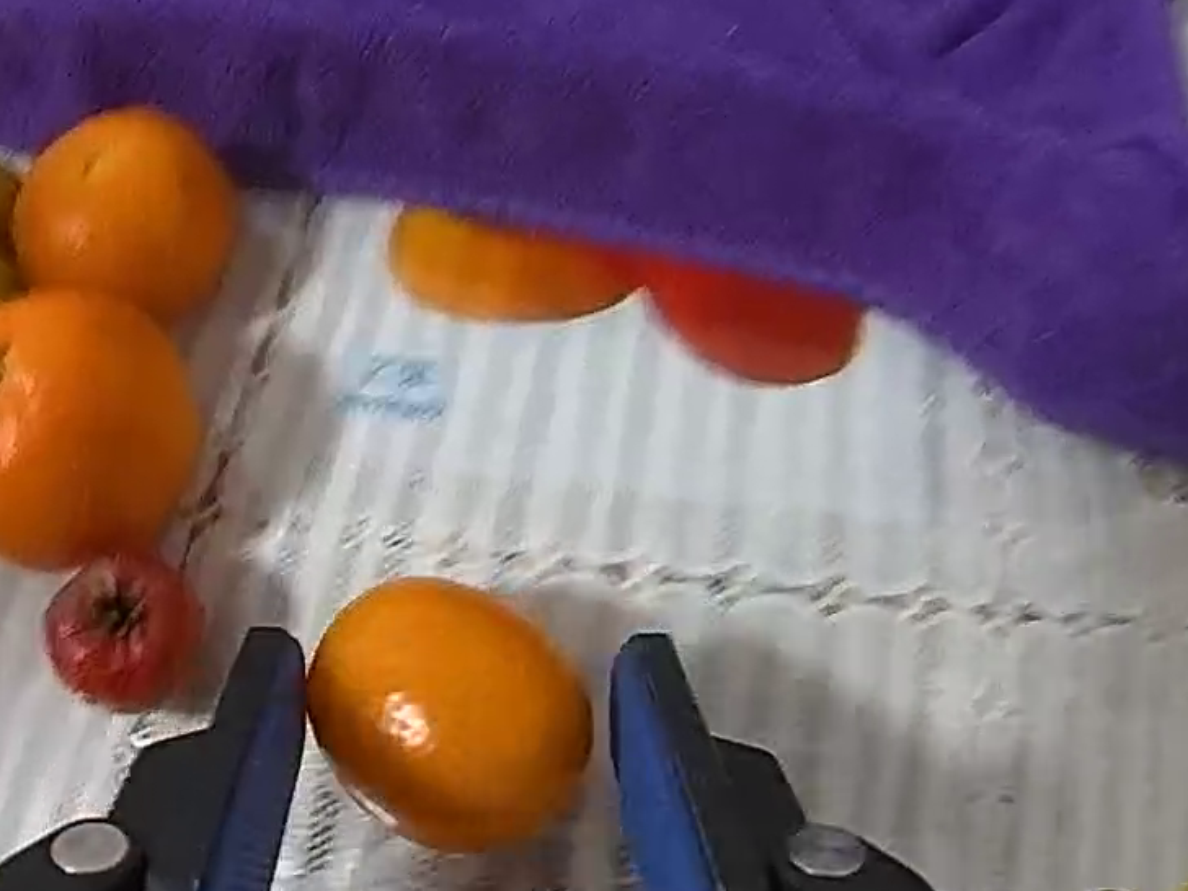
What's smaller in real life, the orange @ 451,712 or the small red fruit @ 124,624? the small red fruit
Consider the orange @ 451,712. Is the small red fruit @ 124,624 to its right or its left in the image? left
